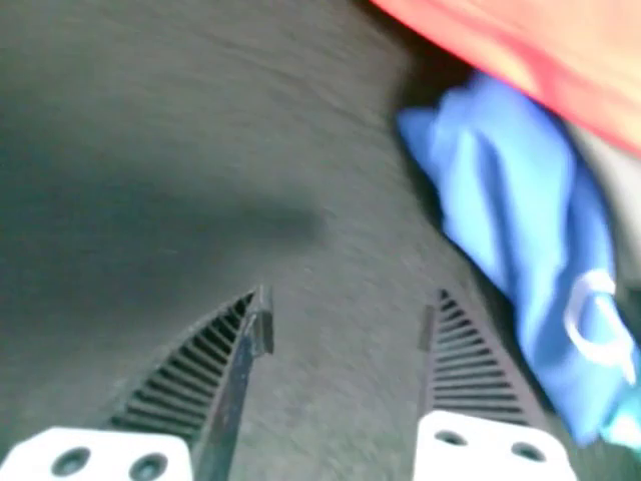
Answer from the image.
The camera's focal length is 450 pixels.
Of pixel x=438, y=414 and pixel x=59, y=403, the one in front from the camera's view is pixel x=438, y=414.
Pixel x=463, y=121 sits 7.9 in from the camera.
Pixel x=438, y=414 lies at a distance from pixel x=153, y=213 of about 6.2 in.
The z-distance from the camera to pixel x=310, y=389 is 7.3 in.
